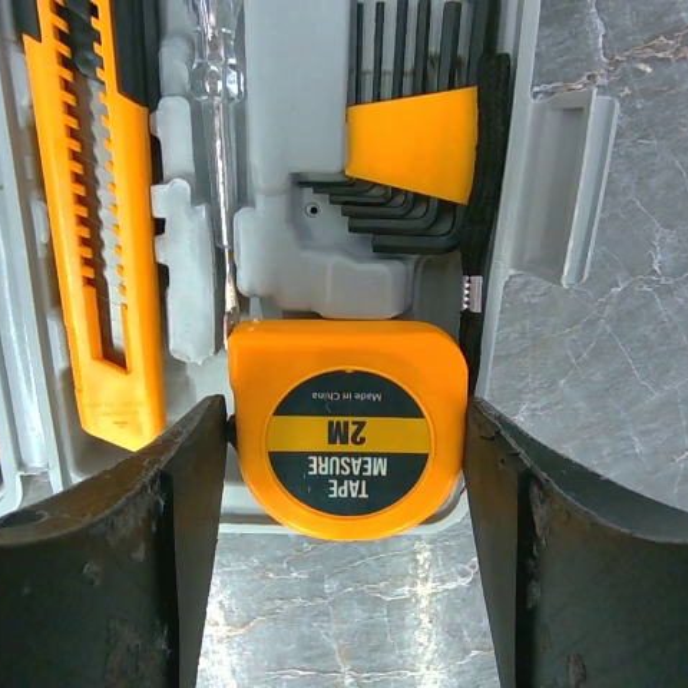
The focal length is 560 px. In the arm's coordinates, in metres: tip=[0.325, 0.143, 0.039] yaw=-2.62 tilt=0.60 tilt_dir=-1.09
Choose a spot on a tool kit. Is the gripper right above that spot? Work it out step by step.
Tool kit: at (265, 204)
Going straight down, the gripper lands at: (346, 412)
Gap right in the image ≈ -0.019 m
Gap up in the image ≈ 0.054 m
Image right, in the arm's axes = (cos(yaw), sin(yaw)) = (cos(-2.62), sin(-2.62)) = (-0.867, -0.498)
Image up, in the arm's axes = (-sin(yaw), cos(yaw)) = (0.498, -0.867)
Move = gap right × image right + gap up × image up = -0.019 × (-0.867, -0.498) + 0.054 × (0.498, -0.867) = (0.043, -0.037) m
New position = tip + move = (0.325, 0.143) + (0.043, -0.037) = (0.368, 0.106) m
Length of the move = √(0.043² + (-0.037)²) = 0.057 m
Lined up (within 0.02 m)? 0.057 ≥ 0.02, so no
